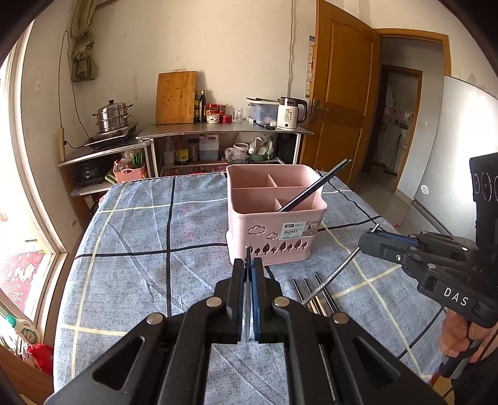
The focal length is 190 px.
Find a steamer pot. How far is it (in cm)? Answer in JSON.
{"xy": [112, 116], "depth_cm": 89.9}
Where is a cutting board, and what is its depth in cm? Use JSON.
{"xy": [175, 98], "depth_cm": 119.3}
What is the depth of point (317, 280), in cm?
28.7
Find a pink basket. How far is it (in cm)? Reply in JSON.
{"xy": [274, 218], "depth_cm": 25.7}
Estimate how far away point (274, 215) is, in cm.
25.4
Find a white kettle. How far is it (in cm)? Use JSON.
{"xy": [289, 113], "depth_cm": 113.3}
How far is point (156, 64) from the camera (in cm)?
101.9
